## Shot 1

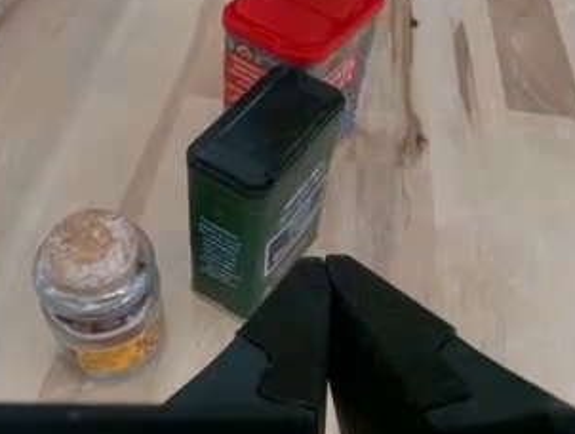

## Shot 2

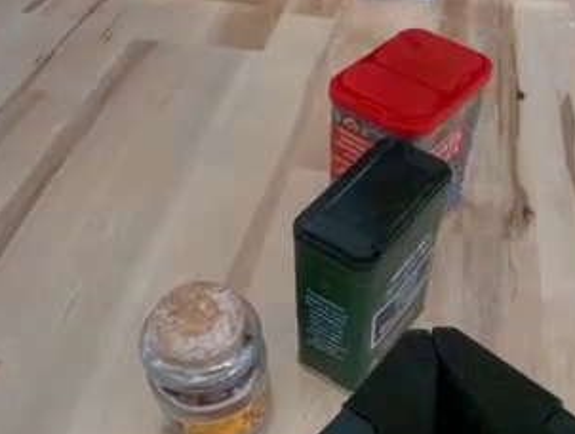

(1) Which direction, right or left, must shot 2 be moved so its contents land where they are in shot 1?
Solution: Left
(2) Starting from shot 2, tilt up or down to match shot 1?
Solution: Down
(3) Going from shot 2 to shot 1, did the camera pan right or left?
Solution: Right
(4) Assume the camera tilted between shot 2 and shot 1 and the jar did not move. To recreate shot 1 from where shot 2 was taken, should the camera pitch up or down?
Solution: Down
